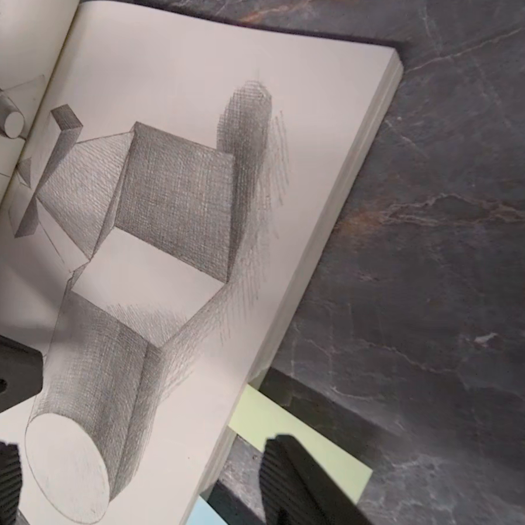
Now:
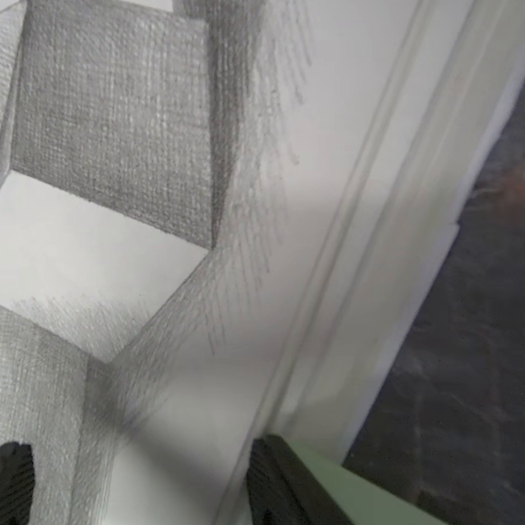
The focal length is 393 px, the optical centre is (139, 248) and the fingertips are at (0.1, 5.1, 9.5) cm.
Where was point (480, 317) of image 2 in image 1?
[326, 297]
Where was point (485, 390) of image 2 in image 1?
[326, 337]
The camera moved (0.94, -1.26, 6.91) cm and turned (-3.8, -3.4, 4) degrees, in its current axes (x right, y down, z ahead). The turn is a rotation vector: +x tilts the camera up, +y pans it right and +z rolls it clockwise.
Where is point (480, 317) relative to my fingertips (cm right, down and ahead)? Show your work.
Same point in image 1: (326, 297)
Lens distortion: small
Without the rotation = (326, 297) rotated by (3.8, 3.4, -4) degrees = (357, 258)
Disparity in x = 357 − 480 = -123 px
Pixels from centre = 357 − 139 = 218 px
Depth = (focal length × move right − pixels from centre × move ahead) ÷ disparity = (393 × 0.94 − 218 × 6.91) ÷ (-123) = (369.42 − 1506.38) ÷ (-123) = -1136.96 ÷ (-123) = 9.2 cm
Right of the camera = (x − centre x) × depth ÷ focal length = (480 − 139) × 9.2 ÷ 393 = 8.0 cm
Down from the camera = (y − centre y) × depth ÷ focal length = (317 − 248) × 9.2 ÷ 393 = 1.6 cm
Offset = (right, down, depth) − fingertips = (8.0, 1.6, 9.2) − (0.1, 5.1, 9.5) = (7.9, -3.5, -0.3) cm
Between the fingers? no
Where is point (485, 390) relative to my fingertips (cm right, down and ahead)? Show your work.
Same point in image 1: (326, 337)
Lens distortion: small
Without the rotation = (326, 337) rotated by (3.8, 3.4, -4) degrees = (358, 298)
Disparity in x = 358 − 485 = -127 px
Pixels from centre = 358 − 139 = 219 px
Depth = (focal length × move right − pixels from centre × move ahead) ÷ disparity = (393 × 0.94 − 219 × 6.91) ÷ (-127) = (369.42 − 1513.29) ÷ (-127) = -1143.87 ÷ (-127) = 9.0 cm
Right of the camera ≈ 7.9 cm
Down from the camera ≈ 3.0 cm
Offset = (right, down, depth) − fingertips = (7.9, 3.0, 9.0) − (0.1, 5.1, 9.5) = (7.8, -2.1, -0.5) cm
Between the fingers? no
